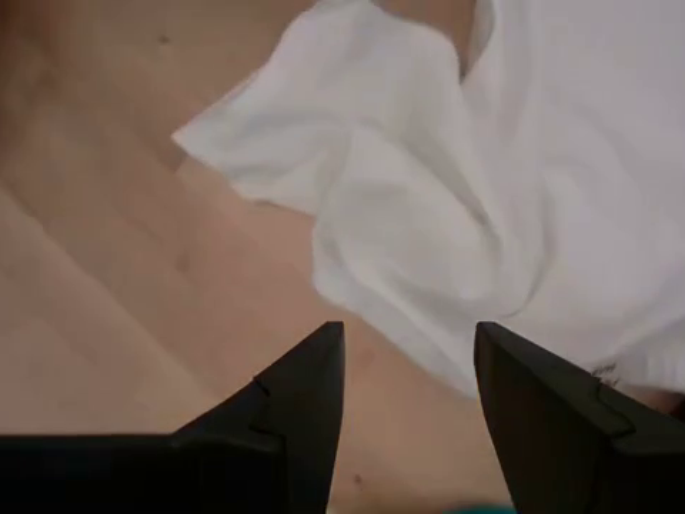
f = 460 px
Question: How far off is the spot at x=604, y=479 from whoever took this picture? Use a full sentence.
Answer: The spot at x=604, y=479 appears at a camera distance of 2.2in.

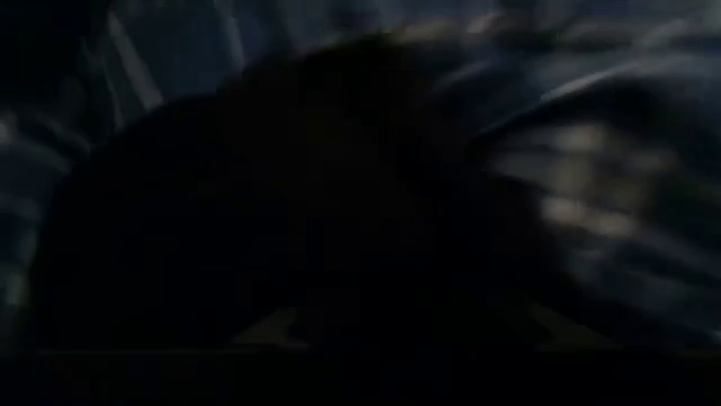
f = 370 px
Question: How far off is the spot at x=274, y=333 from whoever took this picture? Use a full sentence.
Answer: The spot at x=274, y=333 appears at a camera distance of 2.4in.

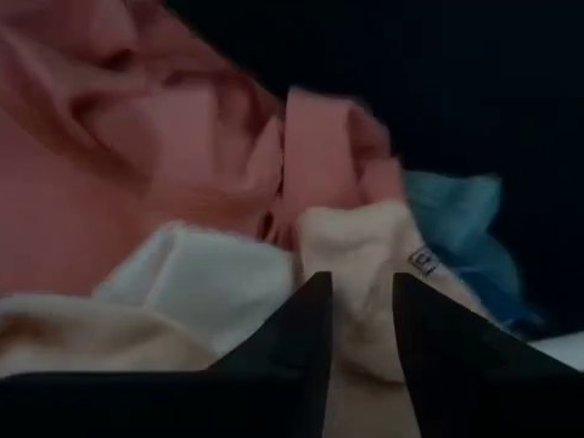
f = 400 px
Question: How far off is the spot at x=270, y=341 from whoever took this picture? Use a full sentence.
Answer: The spot at x=270, y=341 appears at a camera distance of 2.6in.

